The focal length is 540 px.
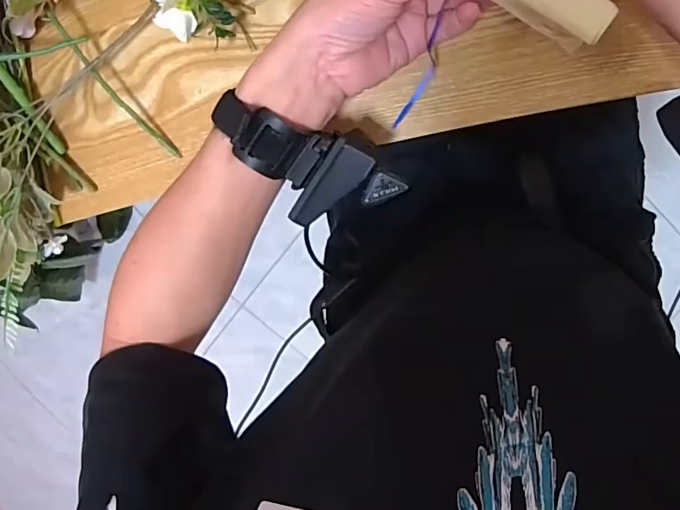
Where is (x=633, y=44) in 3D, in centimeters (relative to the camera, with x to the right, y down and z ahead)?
(20.9, -15.1, 32.0)

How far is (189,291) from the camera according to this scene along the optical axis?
0.328m

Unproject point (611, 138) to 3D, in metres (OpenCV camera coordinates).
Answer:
(0.264, -0.112, 0.465)

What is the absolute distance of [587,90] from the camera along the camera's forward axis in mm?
335

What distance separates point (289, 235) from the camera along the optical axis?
3.654ft

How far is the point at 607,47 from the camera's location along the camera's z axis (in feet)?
1.071

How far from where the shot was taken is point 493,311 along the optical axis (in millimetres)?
353

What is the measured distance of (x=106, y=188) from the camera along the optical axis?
1.369 ft

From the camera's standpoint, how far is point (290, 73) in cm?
29.0

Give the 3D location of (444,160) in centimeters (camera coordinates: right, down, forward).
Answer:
(10.2, -9.2, 50.9)

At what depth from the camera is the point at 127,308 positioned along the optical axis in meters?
0.328

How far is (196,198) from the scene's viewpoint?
12.35 inches
